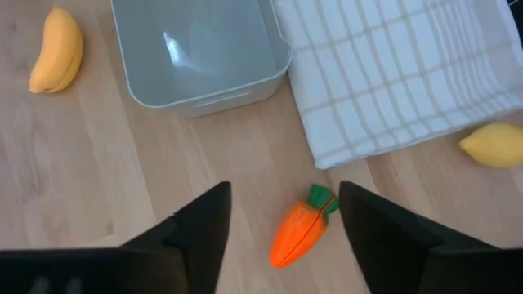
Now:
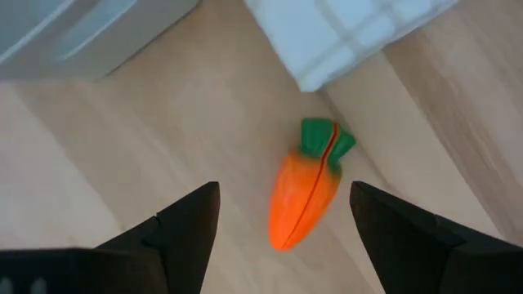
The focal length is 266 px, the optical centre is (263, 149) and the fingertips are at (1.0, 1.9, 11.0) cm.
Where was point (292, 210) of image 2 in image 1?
[292, 239]
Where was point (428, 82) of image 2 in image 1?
[387, 183]
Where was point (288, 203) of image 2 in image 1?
[291, 234]
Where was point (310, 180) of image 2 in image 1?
[309, 222]
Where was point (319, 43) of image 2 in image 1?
[334, 144]
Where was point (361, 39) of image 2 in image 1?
[357, 149]
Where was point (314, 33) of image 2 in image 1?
[333, 138]
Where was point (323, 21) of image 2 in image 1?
[339, 133]
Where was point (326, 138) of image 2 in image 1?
[326, 198]
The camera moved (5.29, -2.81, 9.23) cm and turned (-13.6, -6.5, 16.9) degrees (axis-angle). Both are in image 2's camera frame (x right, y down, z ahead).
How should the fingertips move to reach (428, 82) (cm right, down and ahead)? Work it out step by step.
Same point in image 1: (387, 183)
Lens distortion: small
Corrected for the turn = (387, 183) rotated by (13.6, 6.5, -16.9) degrees = (423, 75)
Disparity in y = 75 - 82 = -7 px, too small to triangulate
Estimated depth ~ 16.3 cm
Right of the camera ~ 10.3 cm
Down from the camera ~ -4.2 cm
Offset = (right, down, depth) - fingertips = (10.3, -4.2, 16.3) - (1.0, 1.9, 11.0) = (9.3, -6.1, 5.3) cm
Between the fingers? no
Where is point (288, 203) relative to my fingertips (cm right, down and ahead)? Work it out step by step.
Same point in image 1: (291, 234)
Lens distortion: small
Corrected for the turn = (291, 234) rotated by (13.6, 6.5, -16.9) degrees = (334, 154)
Disparity in y = 154 - 203 = -49 px
Pixels from centre = 154 - 149 = 5 px
Depth = (focal length * move down - pixels from centre * move ahead) / disparity = (266 * (-2.81) - 5 * 9.23) / (-49) = (-747.46 - 46.15) / (-49) = -793.61 / (-49) = 16.2 cm
Right of the camera = (x - centre x) * depth / focal length = (288 - 263) * 16.2 / 266 = 1.5 cm
Down from the camera = (y - centre y) * depth / focal length = (203 - 149) * 16.2 / 266 = 3.3 cm
Offset = (right, down, depth) - fingertips = (1.5, 3.3, 16.2) - (1.0, 1.9, 11.0) = (0.5, 1.4, 5.2) cm
Between the fingers? no
